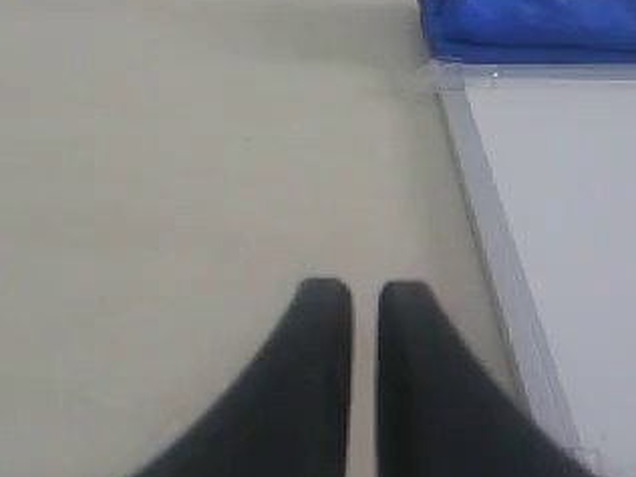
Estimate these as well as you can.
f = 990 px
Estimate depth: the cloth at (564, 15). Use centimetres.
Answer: 54.1 centimetres
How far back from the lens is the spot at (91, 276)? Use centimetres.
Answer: 41.6 centimetres
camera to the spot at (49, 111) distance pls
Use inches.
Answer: 20.1 inches
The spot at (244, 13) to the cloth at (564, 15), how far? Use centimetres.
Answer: 19.3 centimetres
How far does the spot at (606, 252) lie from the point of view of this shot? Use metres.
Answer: 0.429 metres
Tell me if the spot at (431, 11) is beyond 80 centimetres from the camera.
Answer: No
